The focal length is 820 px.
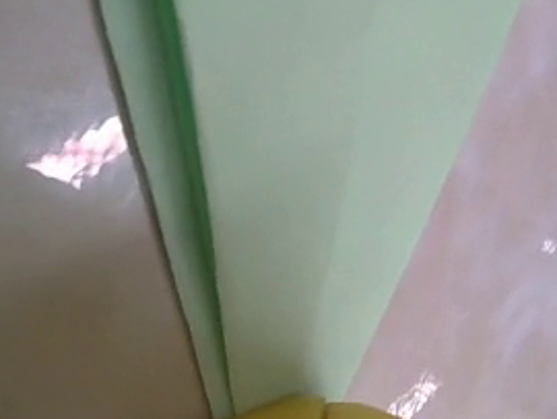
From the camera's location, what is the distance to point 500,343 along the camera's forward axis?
0.12 metres

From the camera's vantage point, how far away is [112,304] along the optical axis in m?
0.07

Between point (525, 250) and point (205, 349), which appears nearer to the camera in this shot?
point (205, 349)

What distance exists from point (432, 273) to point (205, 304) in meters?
0.04

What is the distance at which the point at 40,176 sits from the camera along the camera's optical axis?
6.2cm

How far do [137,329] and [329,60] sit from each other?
1.20 inches

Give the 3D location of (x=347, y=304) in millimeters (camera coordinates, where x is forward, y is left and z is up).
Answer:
(93, -8, -11)

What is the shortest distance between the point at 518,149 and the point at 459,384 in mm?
36

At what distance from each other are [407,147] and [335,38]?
1.9cm

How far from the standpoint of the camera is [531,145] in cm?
11.0

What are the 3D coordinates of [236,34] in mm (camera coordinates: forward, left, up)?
(69, 4, 15)

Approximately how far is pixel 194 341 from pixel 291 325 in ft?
0.04

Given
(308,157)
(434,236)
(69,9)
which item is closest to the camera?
(69,9)

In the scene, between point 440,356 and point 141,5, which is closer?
point 141,5

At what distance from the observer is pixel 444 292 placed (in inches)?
4.24

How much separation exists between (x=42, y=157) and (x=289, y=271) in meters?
0.03

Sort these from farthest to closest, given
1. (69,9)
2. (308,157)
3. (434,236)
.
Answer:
(434,236) > (308,157) > (69,9)

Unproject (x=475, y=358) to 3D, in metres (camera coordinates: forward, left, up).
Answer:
(0.120, -0.029, -0.022)

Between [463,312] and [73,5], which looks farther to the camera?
[463,312]

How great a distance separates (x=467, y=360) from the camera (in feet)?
0.39

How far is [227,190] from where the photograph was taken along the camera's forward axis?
0.07m

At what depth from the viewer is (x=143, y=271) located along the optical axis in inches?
2.82

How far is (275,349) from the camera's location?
87 millimetres
